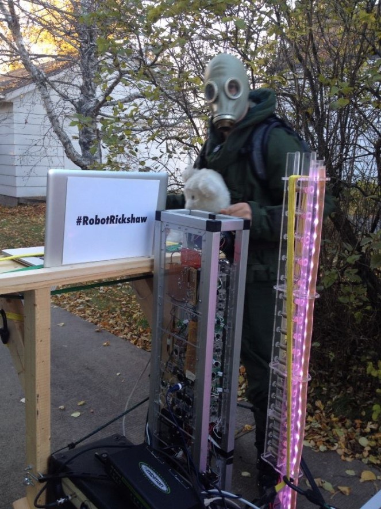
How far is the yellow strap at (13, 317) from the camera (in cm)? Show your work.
Endpoints: (6, 315), (23, 318)
Actual span ≈ 8.1 cm
Span in the image = √((23 - 6)² + (318 - 315)²) = 17 px
Focal length ≈ 460 px
Depth = focal length × actual span / span in the image = 460 × 8.1 / 17 = 219.2 cm
